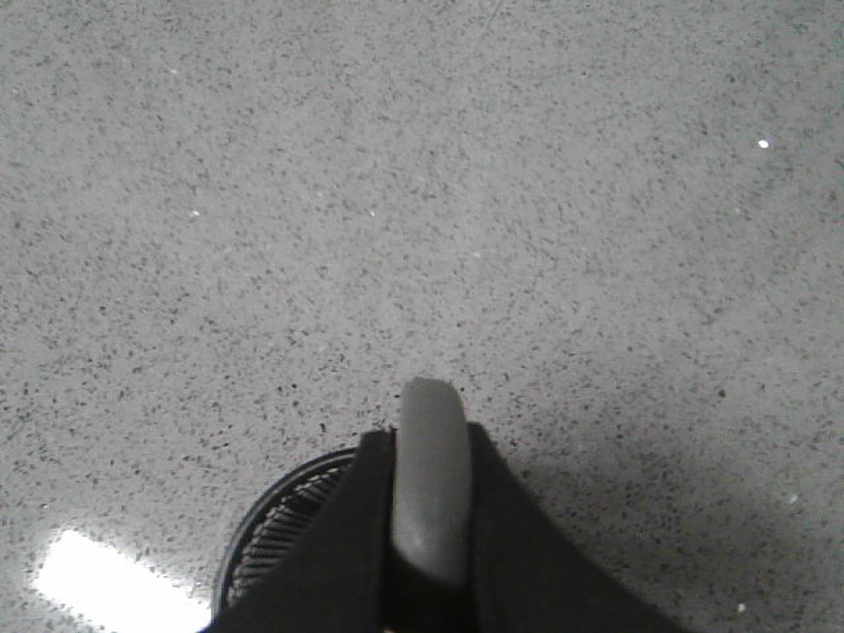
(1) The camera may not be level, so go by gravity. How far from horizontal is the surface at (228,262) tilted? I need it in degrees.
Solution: 0°.
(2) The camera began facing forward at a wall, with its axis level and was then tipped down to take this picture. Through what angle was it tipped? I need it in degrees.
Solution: 69°.
